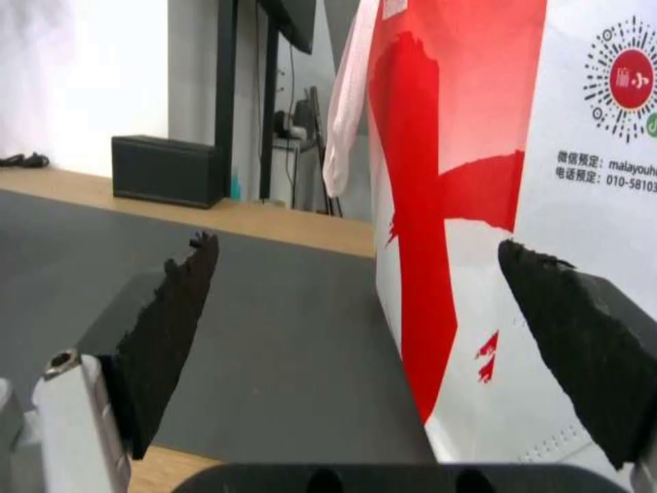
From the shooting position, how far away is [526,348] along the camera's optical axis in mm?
184

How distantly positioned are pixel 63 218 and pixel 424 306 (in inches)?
24.02

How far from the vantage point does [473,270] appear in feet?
0.630

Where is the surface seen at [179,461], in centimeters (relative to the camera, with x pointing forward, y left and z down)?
(21.9, 10.0, 10.7)

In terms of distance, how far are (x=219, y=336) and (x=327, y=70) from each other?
2.821 meters

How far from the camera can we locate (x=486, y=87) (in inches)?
7.04

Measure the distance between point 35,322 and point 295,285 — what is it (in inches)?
10.84

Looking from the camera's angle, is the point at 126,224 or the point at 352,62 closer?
the point at 352,62

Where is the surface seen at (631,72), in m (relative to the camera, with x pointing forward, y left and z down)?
(0.167, -0.151, -0.065)

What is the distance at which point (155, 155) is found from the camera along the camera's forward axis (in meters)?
0.693

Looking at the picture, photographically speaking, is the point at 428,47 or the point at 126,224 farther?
the point at 126,224

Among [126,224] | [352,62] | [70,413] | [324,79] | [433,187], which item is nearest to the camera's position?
[70,413]

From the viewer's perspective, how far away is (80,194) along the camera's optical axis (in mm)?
694

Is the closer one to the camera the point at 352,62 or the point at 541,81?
the point at 541,81

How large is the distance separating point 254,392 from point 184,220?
435mm

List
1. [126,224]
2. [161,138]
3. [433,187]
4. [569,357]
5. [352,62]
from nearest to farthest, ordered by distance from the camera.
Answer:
1. [569,357]
2. [433,187]
3. [352,62]
4. [126,224]
5. [161,138]

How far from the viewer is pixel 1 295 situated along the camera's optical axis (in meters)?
0.341

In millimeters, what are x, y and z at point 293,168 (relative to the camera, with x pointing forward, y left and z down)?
(1934, 218, -340)

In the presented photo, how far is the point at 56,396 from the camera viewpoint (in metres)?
0.066

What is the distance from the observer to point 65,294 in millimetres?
360

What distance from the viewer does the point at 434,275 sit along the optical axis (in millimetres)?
209

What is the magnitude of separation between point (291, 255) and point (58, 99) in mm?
747

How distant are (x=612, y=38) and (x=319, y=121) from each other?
8.814ft
